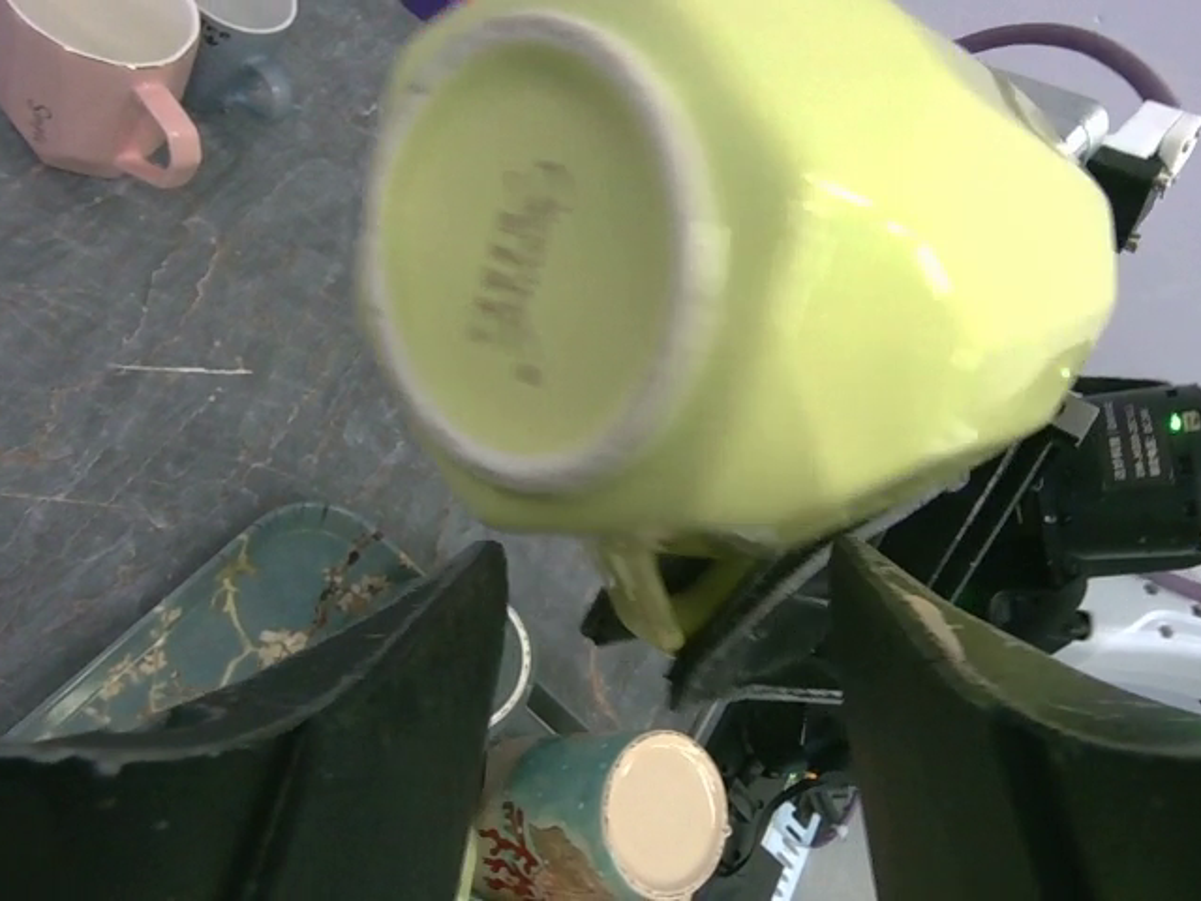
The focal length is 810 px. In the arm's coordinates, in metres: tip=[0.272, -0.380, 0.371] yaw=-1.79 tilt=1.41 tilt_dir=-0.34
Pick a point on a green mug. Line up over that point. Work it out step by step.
Green mug: pixel (736, 254)
Going straight down, the gripper lands at: (665, 554)
Gap right in the picture ≈ -0.041 m, ignoring height (the point only appears right of the landing spot because of the viewpoint)
Gap up in the picture ≈ 0.000 m
Picture right, in the arm's axes = (cos(yaw), sin(yaw)) = (cos(-1.79), sin(-1.79)) = (-0.217, -0.976)
Picture up, in the arm's axes = (-sin(yaw), cos(yaw)) = (0.976, -0.217)
Move = gap right * picture right + gap up * picture up = -0.041 * (-0.217, -0.976) + 0.000 * (0.976, -0.217) = (0.009, 0.040) m
Target = tip + move = (0.272, -0.380) + (0.009, 0.040) = (0.281, -0.340) m
Length of the move = sqrt(0.009^2 + 0.040^2) = 0.041 m
Already lined up (within 0.02 m)? 0.041 >= 0.02, so no
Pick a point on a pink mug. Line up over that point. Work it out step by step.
Pink mug: pixel (91, 57)
Going straight down, the gripper lands at: (665, 554)
Gap right in the picture ≈ -0.155 m
Gap up in the picture ≈ 0.279 m
Picture right, in the arm's axes = (cos(yaw), sin(yaw)) = (cos(-1.79), sin(-1.79)) = (-0.217, -0.976)
Picture up, in the arm's axes = (-sin(yaw), cos(yaw)) = (0.976, -0.217)
Move = gap right * picture right + gap up * picture up = -0.155 * (-0.217, -0.976) + 0.279 * (0.976, -0.217) = (0.306, 0.091) m
Target = tip + move = (0.272, -0.380) + (0.306, 0.091) = (0.578, -0.289) m
Length of the move = sqrt(0.306^2 + 0.091^2) = 0.319 m
Already lined up (within 0.02 m)? 0.319 >= 0.02, so no
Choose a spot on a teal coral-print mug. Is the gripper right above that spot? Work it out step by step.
Teal coral-print mug: pixel (605, 808)
Going straight down, the gripper lands at: (665, 554)
Gap right in the picture ≈ 0.123 m, ignoring height (the point only appears left of the landing spot because of the viewpoint)
Gap up in the picture ≈ -0.024 m
Picture right, in the arm's axes = (cos(yaw), sin(yaw)) = (cos(-1.79), sin(-1.79)) = (-0.217, -0.976)
Picture up, in the arm's axes = (-sin(yaw), cos(yaw)) = (0.976, -0.217)
Move = gap right * picture right + gap up * picture up = 0.123 * (-0.217, -0.976) + (-0.024) * (0.976, -0.217) = (-0.050, -0.115) m
Target = tip + move = (0.272, -0.380) + (-0.050, -0.115) = (0.222, -0.495) m
Length of the move = sqrt((-0.050)^2 + (-0.115)^2) = 0.125 m
Lined up (within 0.02 m)? 0.125 >= 0.02, so no
